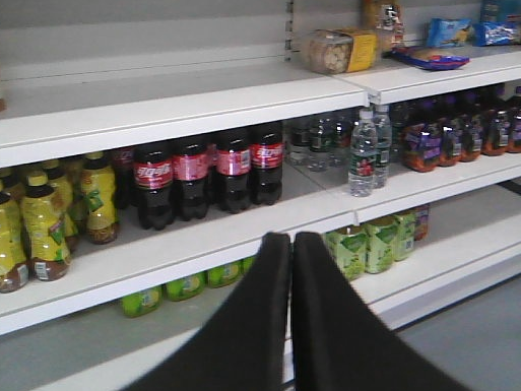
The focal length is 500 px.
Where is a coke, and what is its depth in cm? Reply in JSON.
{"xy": [152, 158], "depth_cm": 103.1}
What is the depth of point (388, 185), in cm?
132.9
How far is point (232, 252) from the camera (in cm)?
104.7
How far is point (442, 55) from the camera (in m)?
1.27
